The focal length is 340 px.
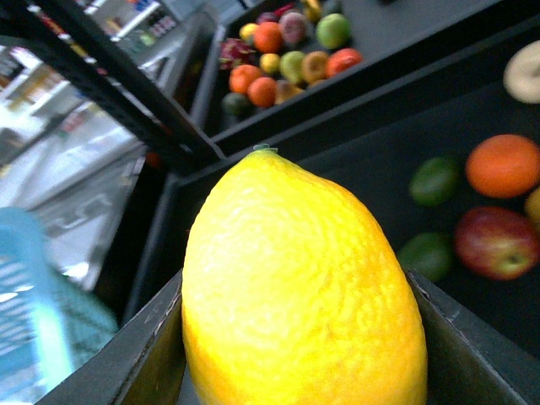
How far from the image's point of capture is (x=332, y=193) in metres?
0.082

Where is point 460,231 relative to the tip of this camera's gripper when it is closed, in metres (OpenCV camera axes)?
(0.221, 0.008, 0.301)

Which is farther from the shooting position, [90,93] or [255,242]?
[90,93]

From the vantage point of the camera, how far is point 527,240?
0.348 meters

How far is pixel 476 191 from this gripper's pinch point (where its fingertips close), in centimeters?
45.4

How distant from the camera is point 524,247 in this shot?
347mm

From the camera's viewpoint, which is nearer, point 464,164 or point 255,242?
point 255,242

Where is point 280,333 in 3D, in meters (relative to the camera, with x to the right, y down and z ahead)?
(0.002, 0.025, 0.066)

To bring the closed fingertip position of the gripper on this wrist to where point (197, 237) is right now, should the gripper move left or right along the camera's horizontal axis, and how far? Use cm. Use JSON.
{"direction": "left", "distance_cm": 2.6}

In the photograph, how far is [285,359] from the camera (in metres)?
0.065

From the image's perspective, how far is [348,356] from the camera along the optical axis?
0.066 m

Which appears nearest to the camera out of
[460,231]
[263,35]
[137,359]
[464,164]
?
[137,359]

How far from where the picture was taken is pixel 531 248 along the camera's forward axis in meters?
0.346

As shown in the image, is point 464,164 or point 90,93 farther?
point 90,93

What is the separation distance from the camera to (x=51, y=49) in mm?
599

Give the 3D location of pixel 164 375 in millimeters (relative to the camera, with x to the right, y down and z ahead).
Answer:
(-23, 37, 73)

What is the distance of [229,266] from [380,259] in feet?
0.113

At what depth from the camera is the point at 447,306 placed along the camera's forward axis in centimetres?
7.7

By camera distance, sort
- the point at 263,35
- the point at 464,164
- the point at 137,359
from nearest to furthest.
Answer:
the point at 137,359, the point at 464,164, the point at 263,35

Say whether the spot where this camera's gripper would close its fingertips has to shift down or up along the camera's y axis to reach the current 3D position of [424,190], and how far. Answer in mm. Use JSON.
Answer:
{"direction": "up", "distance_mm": 46}

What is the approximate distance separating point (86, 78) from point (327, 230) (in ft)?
2.429

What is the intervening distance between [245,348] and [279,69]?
38.53 inches

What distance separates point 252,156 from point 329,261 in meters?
0.037

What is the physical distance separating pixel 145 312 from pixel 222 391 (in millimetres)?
24

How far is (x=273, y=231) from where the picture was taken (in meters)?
0.073

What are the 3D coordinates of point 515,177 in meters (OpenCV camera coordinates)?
(0.296, -0.035, 0.402)
